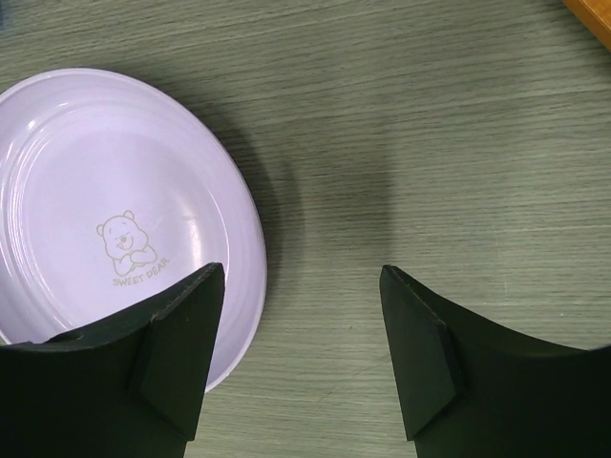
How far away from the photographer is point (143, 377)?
0.08 metres

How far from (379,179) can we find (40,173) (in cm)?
19.6

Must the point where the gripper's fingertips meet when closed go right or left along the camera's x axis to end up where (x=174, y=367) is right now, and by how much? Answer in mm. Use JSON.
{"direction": "left", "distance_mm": 31}

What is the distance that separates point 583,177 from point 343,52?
12.9cm

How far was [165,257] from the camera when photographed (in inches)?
8.74

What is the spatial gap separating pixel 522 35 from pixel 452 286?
0.12m

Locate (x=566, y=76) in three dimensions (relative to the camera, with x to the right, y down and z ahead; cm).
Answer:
(11.6, -6.8, 16.6)

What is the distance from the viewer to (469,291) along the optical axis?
0.20 meters

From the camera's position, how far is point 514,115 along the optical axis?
174mm

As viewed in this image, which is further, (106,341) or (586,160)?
(586,160)

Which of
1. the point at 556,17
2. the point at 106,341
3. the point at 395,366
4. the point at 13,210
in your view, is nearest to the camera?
the point at 106,341

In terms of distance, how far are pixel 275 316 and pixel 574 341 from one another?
0.16 m

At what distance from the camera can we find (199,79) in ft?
0.66

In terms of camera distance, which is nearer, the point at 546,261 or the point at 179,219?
the point at 546,261

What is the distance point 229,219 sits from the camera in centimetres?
20.5

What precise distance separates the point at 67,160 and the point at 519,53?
0.24 meters

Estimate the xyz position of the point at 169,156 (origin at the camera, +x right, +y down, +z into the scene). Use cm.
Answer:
(-7.5, -4.0, 20.3)

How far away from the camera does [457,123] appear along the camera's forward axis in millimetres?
179

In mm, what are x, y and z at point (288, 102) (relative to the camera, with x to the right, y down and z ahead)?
(-9, -65, 193)

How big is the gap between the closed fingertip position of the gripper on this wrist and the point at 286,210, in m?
0.06

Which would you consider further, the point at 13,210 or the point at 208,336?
the point at 13,210

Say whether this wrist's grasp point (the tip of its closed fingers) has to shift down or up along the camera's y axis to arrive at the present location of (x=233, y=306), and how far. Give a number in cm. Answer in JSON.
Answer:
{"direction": "down", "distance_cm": 2.7}

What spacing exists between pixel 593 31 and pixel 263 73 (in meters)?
0.14

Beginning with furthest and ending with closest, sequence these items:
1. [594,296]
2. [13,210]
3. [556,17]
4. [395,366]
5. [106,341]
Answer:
1. [13,210]
2. [594,296]
3. [556,17]
4. [395,366]
5. [106,341]

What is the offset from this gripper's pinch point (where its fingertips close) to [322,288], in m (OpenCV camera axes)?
(0.011, 0.016, 0.063)

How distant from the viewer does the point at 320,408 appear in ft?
0.76

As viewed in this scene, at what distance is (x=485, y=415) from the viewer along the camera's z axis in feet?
0.21
